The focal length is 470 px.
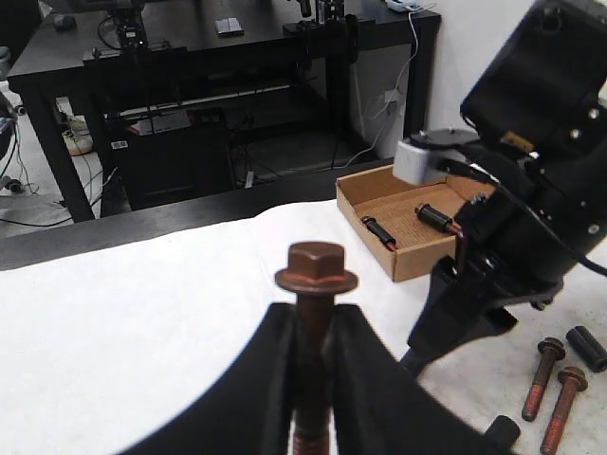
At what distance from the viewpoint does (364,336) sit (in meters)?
0.10

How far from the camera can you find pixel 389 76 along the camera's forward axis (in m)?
1.76

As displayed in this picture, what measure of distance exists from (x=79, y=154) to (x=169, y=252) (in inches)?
80.63

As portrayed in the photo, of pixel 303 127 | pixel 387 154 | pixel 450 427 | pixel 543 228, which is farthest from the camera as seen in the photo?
pixel 303 127

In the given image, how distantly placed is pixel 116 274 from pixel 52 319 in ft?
0.24

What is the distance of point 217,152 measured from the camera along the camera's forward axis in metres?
1.72

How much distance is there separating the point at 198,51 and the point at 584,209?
115.7cm

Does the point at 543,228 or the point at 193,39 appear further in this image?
the point at 193,39

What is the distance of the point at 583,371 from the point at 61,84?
1246 millimetres

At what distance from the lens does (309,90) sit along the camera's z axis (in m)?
2.72

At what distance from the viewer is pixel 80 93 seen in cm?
121.2

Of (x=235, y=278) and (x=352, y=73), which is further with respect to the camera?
(x=352, y=73)

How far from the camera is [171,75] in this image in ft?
4.08

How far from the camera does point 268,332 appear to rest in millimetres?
98

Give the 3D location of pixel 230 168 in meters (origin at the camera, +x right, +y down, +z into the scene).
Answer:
(-0.280, -0.148, 1.775)

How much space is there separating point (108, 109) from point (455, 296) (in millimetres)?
2179

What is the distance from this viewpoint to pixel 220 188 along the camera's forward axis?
181.1cm

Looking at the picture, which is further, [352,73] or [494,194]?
[352,73]

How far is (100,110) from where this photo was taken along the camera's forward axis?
2.04 m

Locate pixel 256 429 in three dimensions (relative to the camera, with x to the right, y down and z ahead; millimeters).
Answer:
(-7, 31, 65)

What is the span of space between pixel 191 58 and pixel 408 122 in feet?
2.56

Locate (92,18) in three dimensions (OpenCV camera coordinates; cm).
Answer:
(-74.1, -66.0, 165.1)

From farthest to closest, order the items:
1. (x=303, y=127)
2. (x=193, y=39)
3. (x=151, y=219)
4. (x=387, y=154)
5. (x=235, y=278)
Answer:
(x=303, y=127) → (x=387, y=154) → (x=193, y=39) → (x=151, y=219) → (x=235, y=278)
